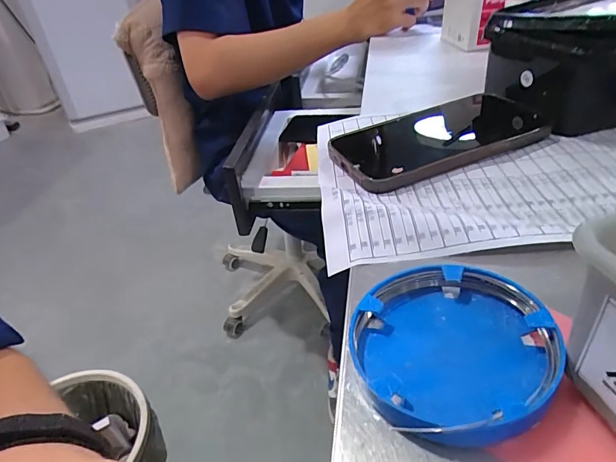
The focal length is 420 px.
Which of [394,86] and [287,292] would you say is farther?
[287,292]

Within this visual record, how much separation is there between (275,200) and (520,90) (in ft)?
1.086

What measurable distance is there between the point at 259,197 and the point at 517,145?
0.353m

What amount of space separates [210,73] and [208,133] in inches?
6.76

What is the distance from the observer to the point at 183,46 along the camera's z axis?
0.710m

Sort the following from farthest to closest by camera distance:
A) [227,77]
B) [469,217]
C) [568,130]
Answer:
[227,77] > [568,130] > [469,217]

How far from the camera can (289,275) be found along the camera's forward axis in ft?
4.386

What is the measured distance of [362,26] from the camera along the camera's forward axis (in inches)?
24.25

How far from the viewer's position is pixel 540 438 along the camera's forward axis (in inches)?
5.71

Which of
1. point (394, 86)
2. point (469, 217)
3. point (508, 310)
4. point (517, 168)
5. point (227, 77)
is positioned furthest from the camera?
point (227, 77)

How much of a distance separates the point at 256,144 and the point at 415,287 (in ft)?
1.602

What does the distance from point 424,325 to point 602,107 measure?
10.42 inches

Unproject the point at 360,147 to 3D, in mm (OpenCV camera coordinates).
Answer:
(44, -70, 356)

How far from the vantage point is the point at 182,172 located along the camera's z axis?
3.495 ft

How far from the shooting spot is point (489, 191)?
0.919 feet

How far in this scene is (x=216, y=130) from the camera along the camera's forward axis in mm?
911

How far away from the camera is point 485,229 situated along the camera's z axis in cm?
23.2

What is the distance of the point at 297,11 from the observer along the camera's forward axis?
1004 mm

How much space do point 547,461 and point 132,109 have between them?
280.6 centimetres

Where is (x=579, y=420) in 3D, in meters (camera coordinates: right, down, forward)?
(0.095, 0.066, 0.149)

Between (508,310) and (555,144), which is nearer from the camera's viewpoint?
(508,310)

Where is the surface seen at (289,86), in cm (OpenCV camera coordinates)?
(-3.8, -29.9, 87.6)

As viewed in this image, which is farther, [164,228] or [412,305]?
[164,228]
